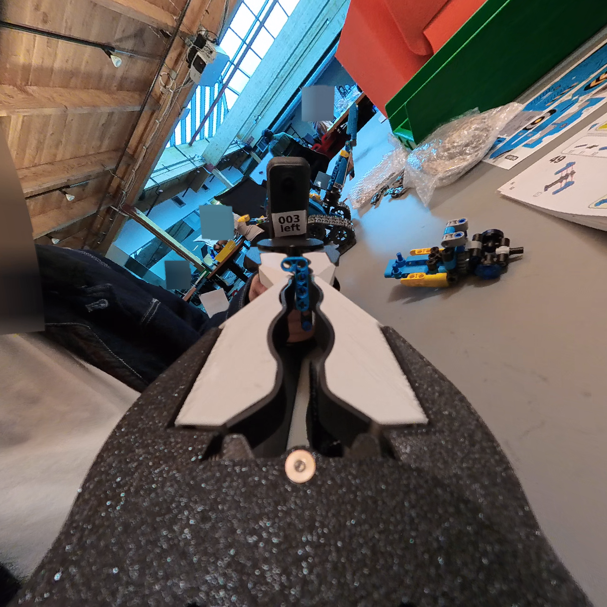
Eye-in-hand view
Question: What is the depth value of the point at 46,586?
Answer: About 4.1 cm from the camera.

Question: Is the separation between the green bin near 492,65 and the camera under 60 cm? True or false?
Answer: true

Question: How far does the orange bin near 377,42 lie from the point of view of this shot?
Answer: 51.0 cm or so.

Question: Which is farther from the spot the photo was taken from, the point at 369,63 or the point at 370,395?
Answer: The point at 369,63 lies farther out.

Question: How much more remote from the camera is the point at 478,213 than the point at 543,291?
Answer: By about 9.4 cm.

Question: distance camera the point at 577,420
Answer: Estimated at 11.5 cm.

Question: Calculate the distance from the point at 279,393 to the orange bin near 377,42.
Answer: ~71.7 cm

